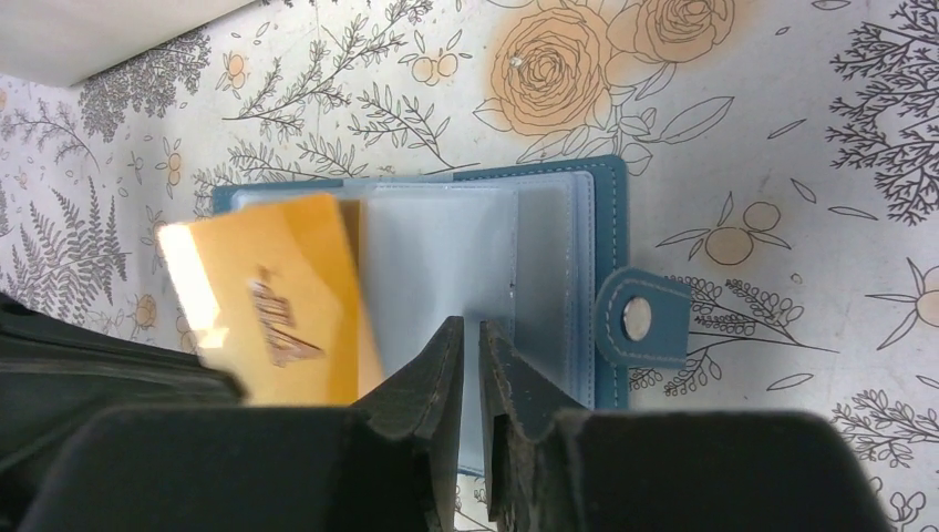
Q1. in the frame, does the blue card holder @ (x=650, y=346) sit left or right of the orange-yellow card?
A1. right

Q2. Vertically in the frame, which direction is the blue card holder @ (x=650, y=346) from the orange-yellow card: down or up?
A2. down

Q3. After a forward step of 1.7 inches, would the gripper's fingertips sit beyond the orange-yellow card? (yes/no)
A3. yes

